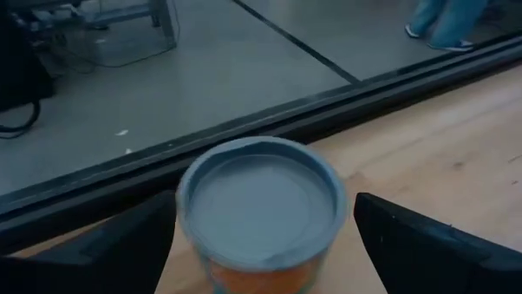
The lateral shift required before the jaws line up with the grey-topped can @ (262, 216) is 4 mm to the left.
